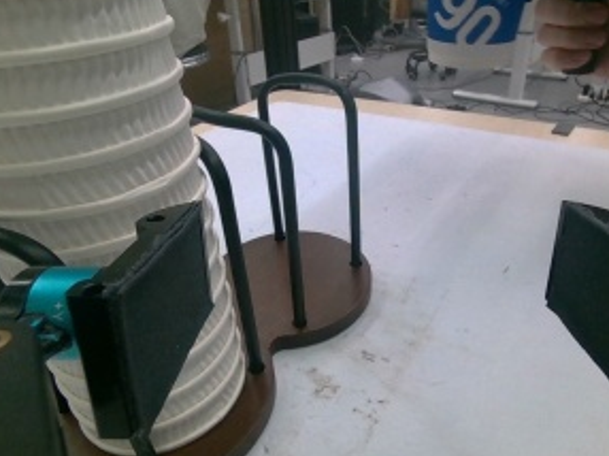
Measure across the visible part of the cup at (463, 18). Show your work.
Actual size ≈ 5.8 cm
Opposite edges: (429, 18), (520, 18)
Size in pixels = 520 − 429 = 91 px
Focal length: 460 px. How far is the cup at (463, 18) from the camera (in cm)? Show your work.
Distance from the camera = focal length × actual size ÷ size in pixels = 460 × 5.8 ÷ 91 = 29.3 cm
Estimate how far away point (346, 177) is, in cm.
45.2
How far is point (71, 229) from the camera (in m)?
0.14
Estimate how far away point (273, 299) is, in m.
0.28
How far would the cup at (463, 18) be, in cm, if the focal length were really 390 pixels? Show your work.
Distance from the camera = focal length × actual size ÷ size in pixels = 390 × 5.8 ÷ 91 = 24.9 cm
